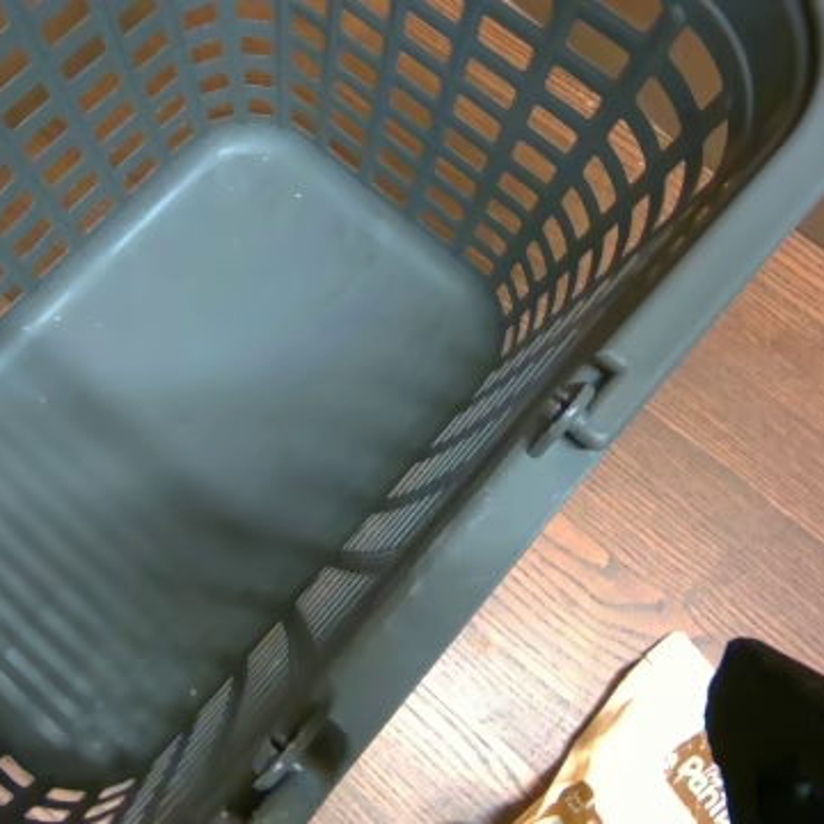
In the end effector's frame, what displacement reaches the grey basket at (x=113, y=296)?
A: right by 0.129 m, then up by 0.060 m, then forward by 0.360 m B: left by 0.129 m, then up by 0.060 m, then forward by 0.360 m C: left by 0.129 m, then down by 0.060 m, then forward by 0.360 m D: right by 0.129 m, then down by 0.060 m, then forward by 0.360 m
C: left by 0.129 m, then down by 0.060 m, then forward by 0.360 m

